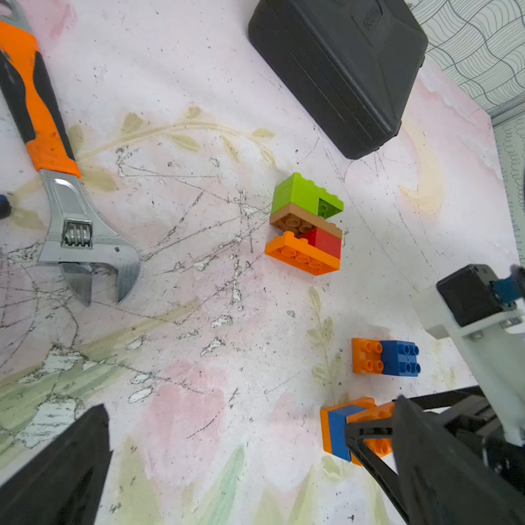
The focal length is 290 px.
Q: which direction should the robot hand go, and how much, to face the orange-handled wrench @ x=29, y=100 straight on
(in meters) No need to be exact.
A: left 0.14 meters / up 0.09 meters
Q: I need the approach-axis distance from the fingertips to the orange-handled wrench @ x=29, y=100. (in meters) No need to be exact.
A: 0.14 meters
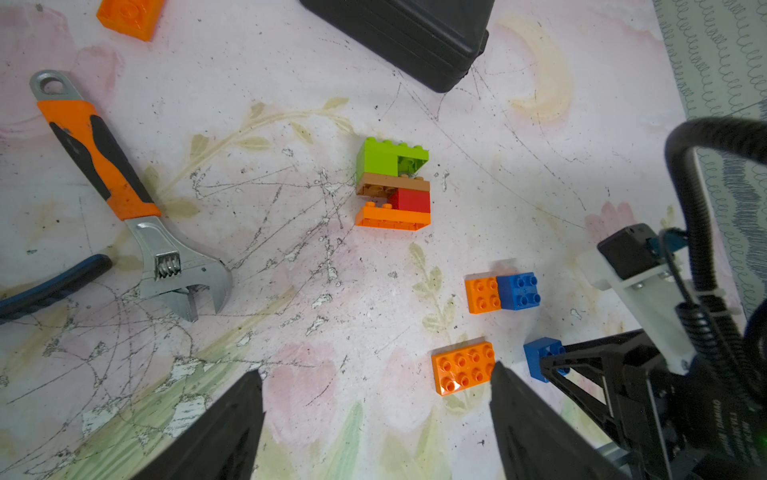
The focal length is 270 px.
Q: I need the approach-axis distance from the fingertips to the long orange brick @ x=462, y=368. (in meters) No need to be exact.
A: 0.11 meters
